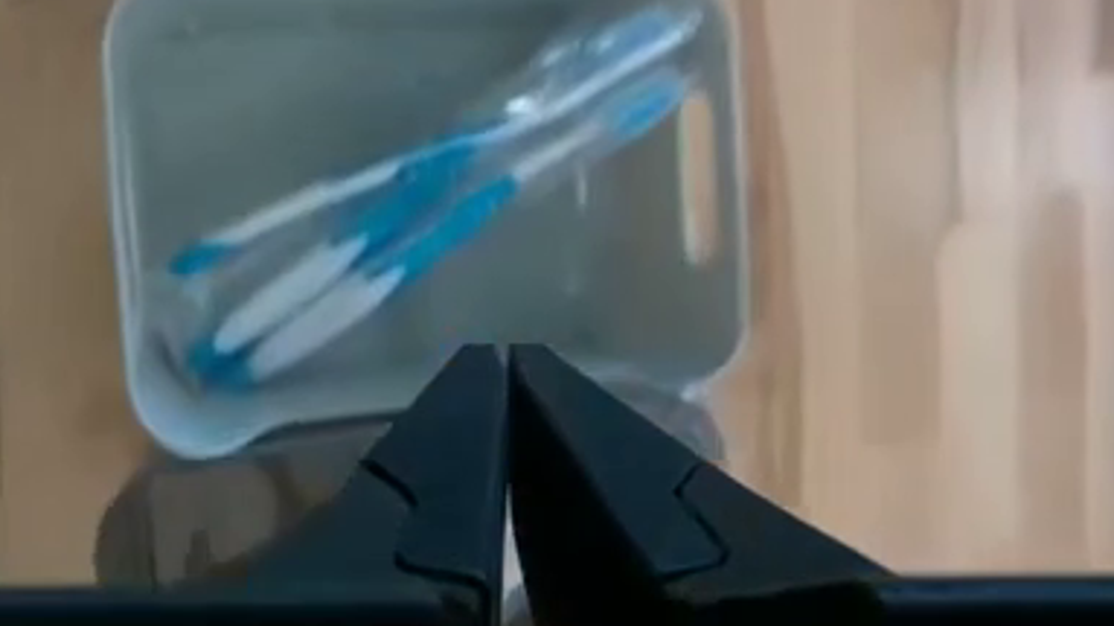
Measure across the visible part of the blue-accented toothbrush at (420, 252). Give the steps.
True span ≈ 18.6 cm
Opposite edges: (219, 386), (687, 76)
Span in pixels = √((687 − 219)² + (386 − 76)²) = 561 px
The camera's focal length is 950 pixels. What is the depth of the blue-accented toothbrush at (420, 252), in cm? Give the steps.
Depth = focal length × true span ÷ span in pixels = 950 × 18.6 ÷ 561 = 31.5 cm
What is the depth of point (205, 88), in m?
0.334
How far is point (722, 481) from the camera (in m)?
0.073
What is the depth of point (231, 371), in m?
0.313
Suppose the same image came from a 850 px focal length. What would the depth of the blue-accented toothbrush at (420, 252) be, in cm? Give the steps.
Depth = focal length × true span ÷ span in pixels = 850 × 18.6 ÷ 561 = 28.2 cm
